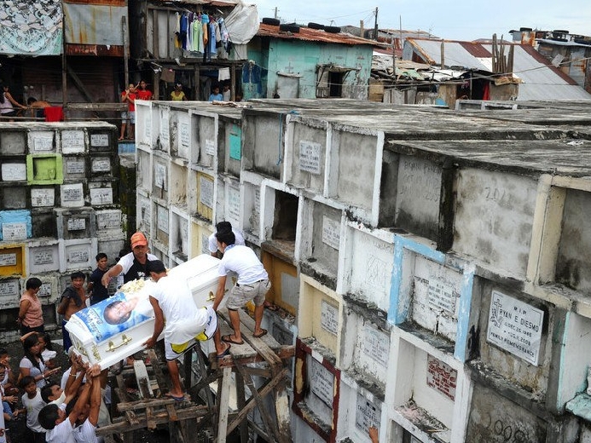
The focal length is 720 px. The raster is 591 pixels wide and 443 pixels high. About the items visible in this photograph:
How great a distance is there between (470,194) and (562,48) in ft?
96.4

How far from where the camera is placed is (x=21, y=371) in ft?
29.0

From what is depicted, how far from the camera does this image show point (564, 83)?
29.3 metres

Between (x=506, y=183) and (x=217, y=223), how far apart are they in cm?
411

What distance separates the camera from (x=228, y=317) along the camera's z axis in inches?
305

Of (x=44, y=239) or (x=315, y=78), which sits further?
(x=315, y=78)

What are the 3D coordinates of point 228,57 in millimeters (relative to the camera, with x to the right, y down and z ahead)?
(-1772, -4374, 19139)

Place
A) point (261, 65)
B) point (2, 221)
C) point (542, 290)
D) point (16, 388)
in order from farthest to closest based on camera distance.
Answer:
1. point (261, 65)
2. point (2, 221)
3. point (16, 388)
4. point (542, 290)

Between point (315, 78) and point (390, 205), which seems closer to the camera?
point (390, 205)

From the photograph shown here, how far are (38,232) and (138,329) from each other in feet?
16.7

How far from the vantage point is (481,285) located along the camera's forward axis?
5099mm

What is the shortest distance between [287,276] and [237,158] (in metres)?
1.71

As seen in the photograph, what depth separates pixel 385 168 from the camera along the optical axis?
19.8 feet

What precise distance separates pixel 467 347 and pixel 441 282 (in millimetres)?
577

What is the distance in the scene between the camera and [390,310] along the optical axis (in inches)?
235

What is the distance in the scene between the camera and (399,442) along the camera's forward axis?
6044 mm

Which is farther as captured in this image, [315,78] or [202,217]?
[315,78]

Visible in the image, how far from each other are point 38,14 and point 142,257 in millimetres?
9642

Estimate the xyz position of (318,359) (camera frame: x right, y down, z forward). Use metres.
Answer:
(0.23, 1.36, 7.08)

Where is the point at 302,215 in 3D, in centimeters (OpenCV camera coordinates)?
(7, -6, 726)

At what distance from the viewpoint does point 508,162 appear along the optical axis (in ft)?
16.2

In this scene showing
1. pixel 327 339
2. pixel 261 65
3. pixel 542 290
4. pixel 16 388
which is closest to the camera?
pixel 542 290

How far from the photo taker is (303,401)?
24.6 feet
